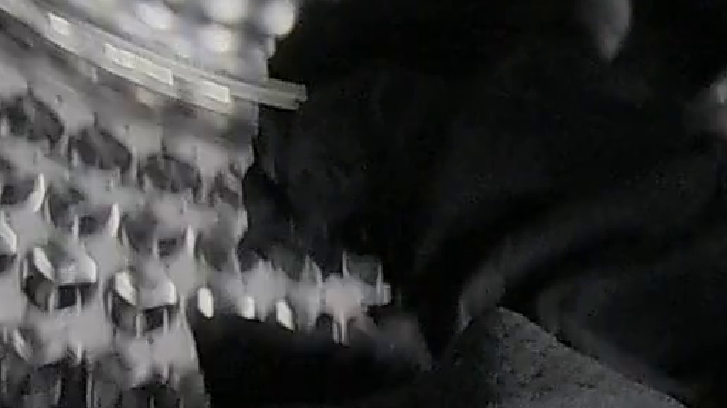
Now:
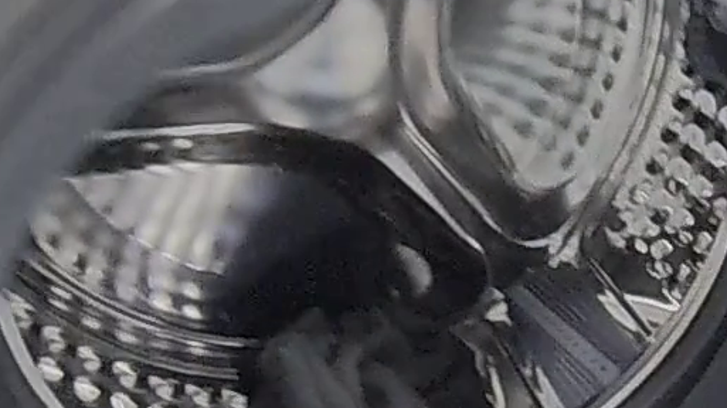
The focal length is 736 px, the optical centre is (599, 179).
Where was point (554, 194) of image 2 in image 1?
out of view
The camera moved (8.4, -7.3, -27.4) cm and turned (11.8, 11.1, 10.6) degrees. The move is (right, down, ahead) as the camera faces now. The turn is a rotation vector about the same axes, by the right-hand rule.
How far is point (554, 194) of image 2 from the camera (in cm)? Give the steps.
In image 1: out of view, so can't triangulate
Estimated depth: about 58.5 cm
